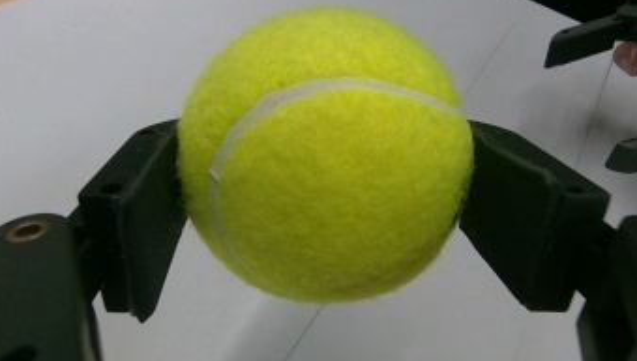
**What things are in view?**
A yellow tennis ball, black gripper fingers, a pale surface, and some dark parts at the right edge are in view.

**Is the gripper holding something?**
Yes, the gripper is holding something between its fingers.

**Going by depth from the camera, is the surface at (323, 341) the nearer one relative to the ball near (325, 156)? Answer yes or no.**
no

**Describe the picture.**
A black gripper holds a fuzzy yellow tennis ball with a white seam above a pale surface with thin dark lines.

